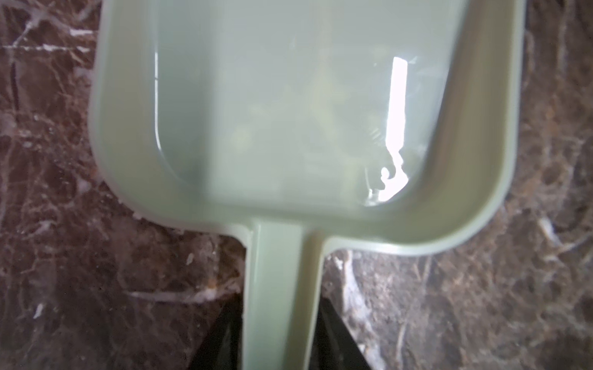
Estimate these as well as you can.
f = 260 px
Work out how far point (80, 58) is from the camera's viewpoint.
8.7cm.
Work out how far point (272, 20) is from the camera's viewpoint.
9.0cm.
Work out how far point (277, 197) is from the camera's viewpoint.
9.6cm.
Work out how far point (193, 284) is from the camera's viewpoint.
9.8cm.
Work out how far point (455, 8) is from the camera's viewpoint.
9.3cm.
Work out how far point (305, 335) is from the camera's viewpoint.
8.4cm.
